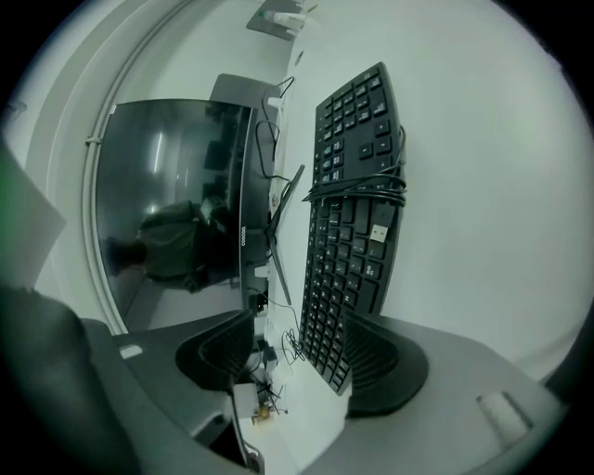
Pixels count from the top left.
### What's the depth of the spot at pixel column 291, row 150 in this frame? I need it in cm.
Approx. 34.3 cm

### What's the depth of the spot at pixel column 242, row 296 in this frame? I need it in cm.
Approx. 34.9 cm

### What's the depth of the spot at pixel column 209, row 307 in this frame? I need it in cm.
Approx. 31.0 cm

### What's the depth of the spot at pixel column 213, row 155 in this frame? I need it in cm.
Approx. 25.1 cm

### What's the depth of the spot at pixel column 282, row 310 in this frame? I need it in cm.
Approx. 41.0 cm

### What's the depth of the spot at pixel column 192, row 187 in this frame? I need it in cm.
Approx. 24.7 cm

